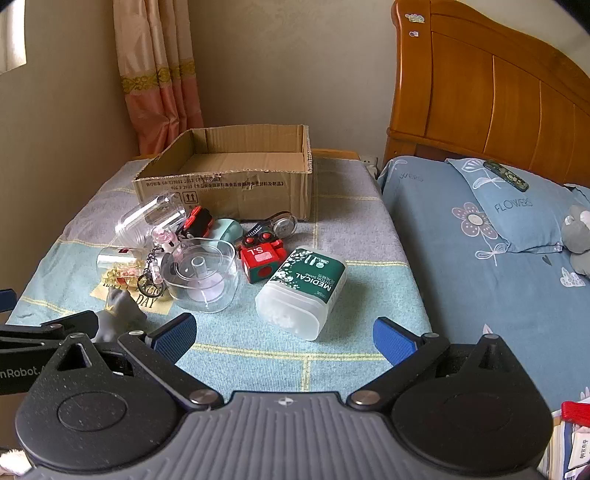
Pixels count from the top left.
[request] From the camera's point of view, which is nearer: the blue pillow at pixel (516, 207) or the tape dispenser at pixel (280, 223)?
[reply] tape dispenser
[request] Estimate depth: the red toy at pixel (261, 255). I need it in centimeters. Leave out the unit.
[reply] 29.7
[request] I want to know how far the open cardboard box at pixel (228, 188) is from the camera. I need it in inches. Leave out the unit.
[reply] 13.6
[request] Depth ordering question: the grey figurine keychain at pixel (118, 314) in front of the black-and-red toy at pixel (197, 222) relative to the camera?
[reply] Yes
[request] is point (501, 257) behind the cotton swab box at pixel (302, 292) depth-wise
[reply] Yes
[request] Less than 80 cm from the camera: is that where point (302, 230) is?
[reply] Yes
